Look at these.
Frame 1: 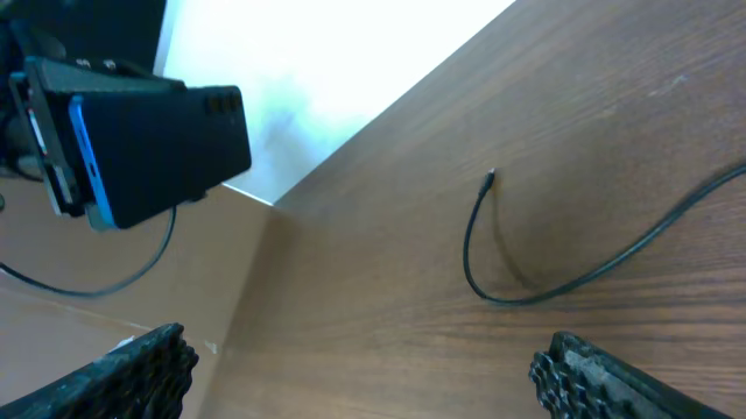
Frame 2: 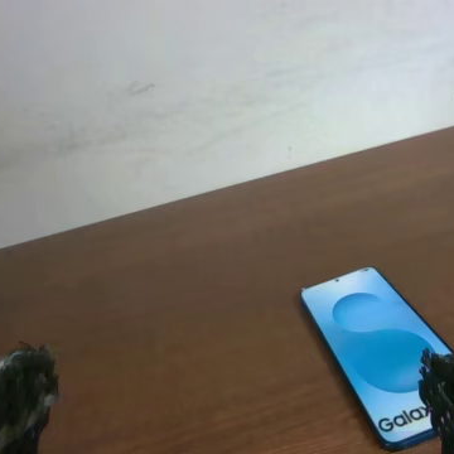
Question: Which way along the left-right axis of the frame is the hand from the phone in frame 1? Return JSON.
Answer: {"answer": "right"}

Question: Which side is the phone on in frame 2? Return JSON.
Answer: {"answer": "right"}

